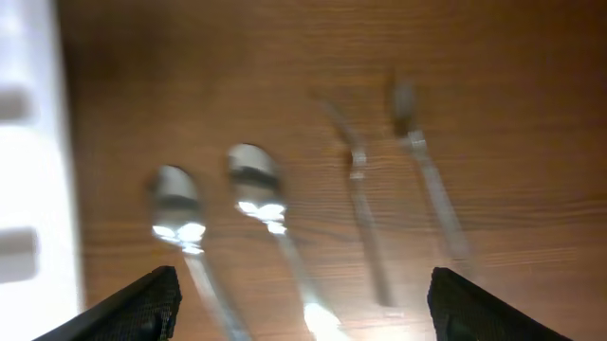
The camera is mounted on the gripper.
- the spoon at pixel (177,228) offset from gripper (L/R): left by 0.101 meters
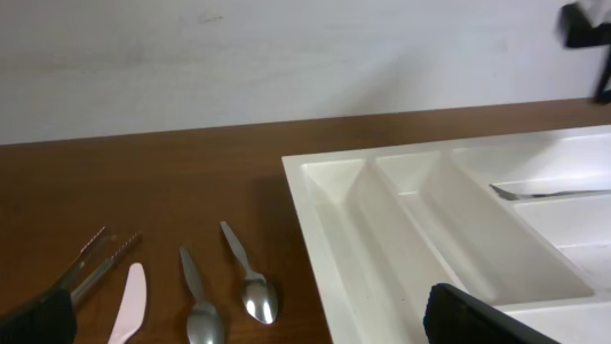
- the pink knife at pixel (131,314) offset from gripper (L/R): left by 0.099 meters
